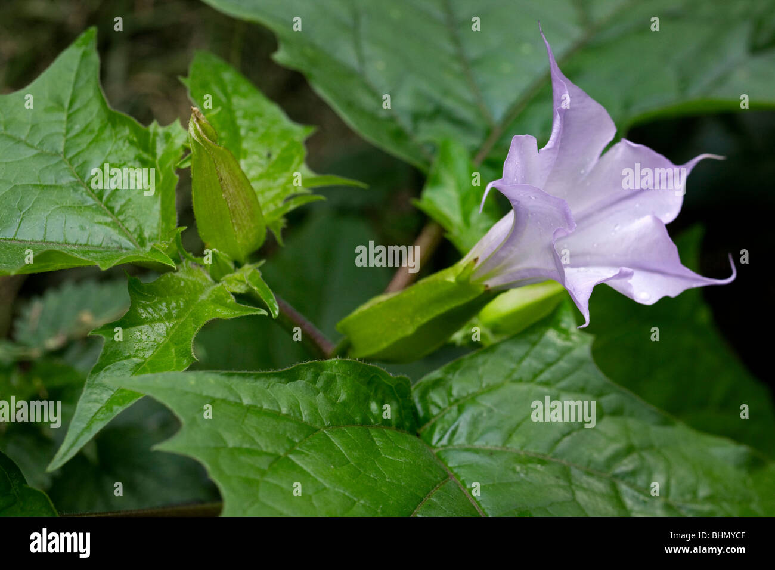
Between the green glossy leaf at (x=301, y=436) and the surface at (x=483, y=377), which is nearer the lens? The green glossy leaf at (x=301, y=436) is in front.
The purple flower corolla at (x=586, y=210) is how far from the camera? The purple flower corolla at (x=586, y=210) sits about 23.3cm away.
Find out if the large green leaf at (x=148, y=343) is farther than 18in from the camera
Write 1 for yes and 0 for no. 0
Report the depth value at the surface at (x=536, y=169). Roughly 20.9cm.
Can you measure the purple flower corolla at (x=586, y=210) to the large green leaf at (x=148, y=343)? Close to 10.7cm.
